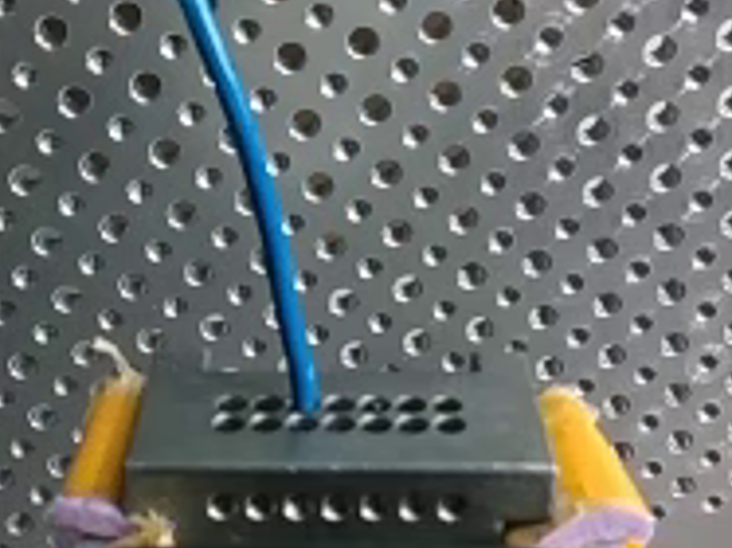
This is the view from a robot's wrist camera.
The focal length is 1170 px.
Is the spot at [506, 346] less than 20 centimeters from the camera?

no

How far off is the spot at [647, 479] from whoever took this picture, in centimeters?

40.5 centimeters

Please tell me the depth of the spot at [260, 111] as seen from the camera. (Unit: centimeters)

31.9 centimeters

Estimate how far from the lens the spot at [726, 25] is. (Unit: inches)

12.6 inches

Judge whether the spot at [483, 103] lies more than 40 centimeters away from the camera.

no

